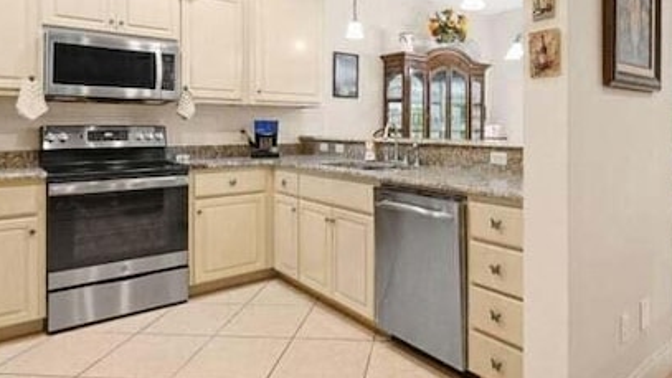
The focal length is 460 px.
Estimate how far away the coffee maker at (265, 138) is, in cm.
380.5
